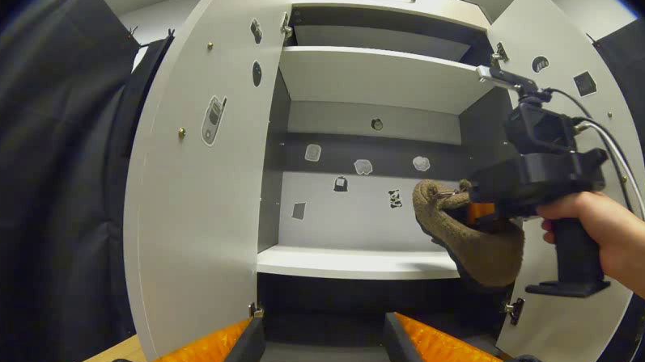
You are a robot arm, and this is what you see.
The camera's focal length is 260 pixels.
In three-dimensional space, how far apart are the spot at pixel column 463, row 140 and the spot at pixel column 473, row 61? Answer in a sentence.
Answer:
The segment joining the spot at pixel column 463, row 140 and the spot at pixel column 473, row 61 has a length of 266 mm.
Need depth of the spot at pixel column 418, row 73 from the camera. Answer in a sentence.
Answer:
The spot at pixel column 418, row 73 sits 520 mm from the camera.
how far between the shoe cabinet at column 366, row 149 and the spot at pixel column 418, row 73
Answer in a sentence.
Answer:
As the crow flies, the shoe cabinet at column 366, row 149 to the spot at pixel column 418, row 73 is 269 mm.
